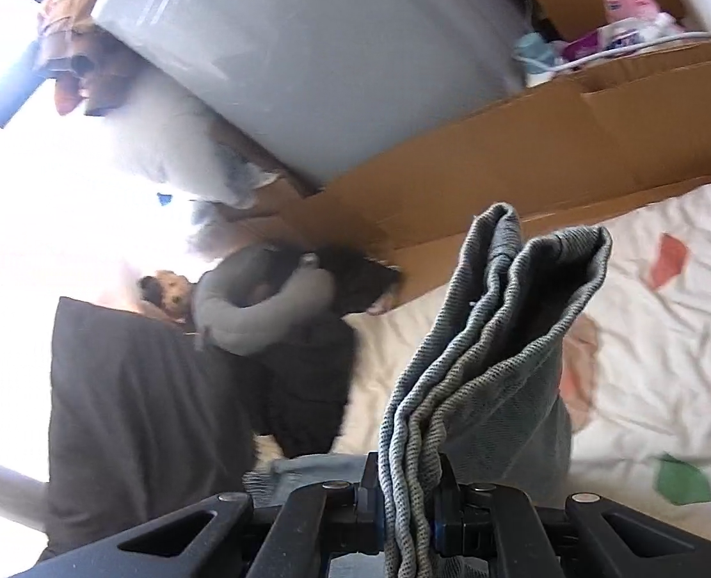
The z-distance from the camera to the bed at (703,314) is 447 millimeters.
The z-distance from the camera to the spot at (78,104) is 833 millimeters.
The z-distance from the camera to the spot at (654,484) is 398 millimeters.
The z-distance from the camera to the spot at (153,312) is 940 millimeters.
